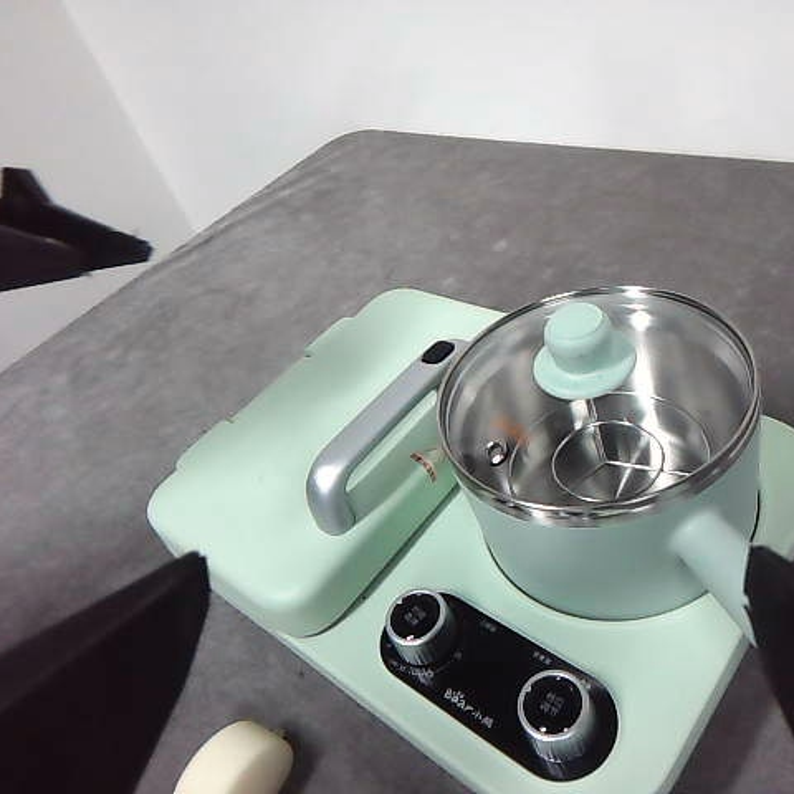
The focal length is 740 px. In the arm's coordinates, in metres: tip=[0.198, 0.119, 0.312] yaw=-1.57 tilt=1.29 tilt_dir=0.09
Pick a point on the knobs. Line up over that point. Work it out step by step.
Knobs: pixel (420, 626)
Going straight down, the gripper lands: below the picture
Offset right in the picture ~ -0.088 m
Offset up in the picture ~ 0.142 m
Picture right, in the arm's axes = (cos(yaw), sin(yaw)) = (cos(-1.57), sin(-1.57)) = (0.001, -1.000)
Picture up, in the arm's axes = (-sin(yaw), cos(yaw)) = (1.000, 0.001)
Move = offset right * picture right + offset up * picture up = -0.088 * (0.001, -1.000) + 0.142 * (1.000, 0.001) = (0.142, 0.088) m
New position = tip + move = (0.198, 0.119) + (0.142, 0.088) = (0.340, 0.207) m
Length of the move = sqrt(0.142**2 + 0.088**2) = 0.167 m
Lined up already (within 0.02 m)? 0.167 >= 0.02, so no
